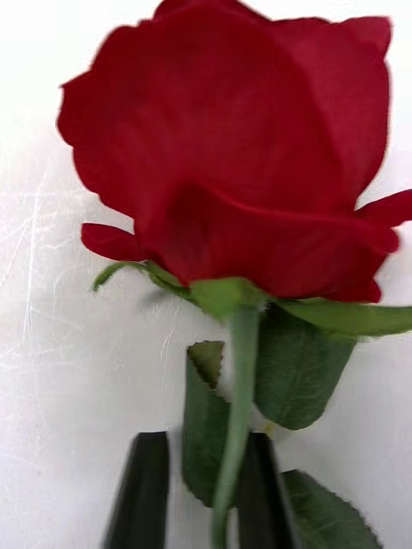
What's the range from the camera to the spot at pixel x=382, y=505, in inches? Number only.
4.6
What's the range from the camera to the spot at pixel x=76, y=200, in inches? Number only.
4.8
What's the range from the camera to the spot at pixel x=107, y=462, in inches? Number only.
4.5
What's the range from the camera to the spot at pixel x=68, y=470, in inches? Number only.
4.5
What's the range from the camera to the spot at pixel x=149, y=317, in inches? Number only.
4.7
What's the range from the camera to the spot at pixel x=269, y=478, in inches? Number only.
3.2
